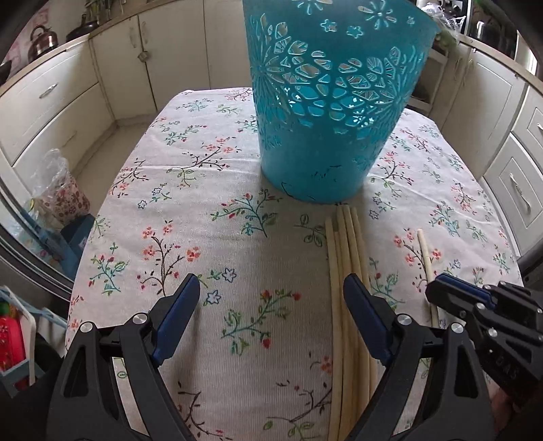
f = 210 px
From the lens, the point at x=356, y=390 is about 8.7 cm away.
The point at x=126, y=272 is at a depth of 12.5 cm.
The image puts the point at x=236, y=216 at a depth of 16.0 cm.
